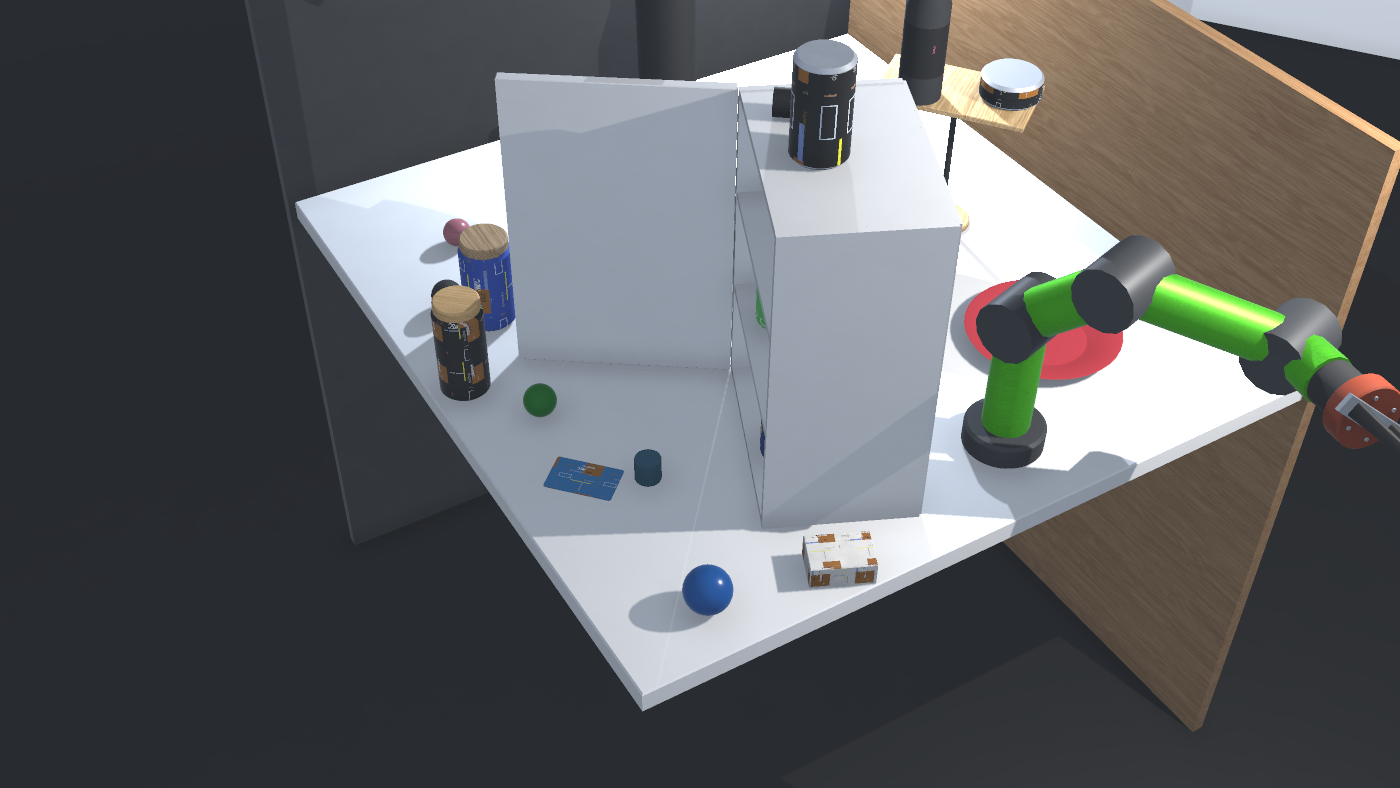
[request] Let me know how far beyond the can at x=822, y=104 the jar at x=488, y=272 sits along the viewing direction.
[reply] about 0.44 m
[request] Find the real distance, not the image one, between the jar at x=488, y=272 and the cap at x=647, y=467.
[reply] about 0.36 m
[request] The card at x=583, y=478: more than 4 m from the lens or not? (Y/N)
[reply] N
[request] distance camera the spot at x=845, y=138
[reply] about 1.69 m
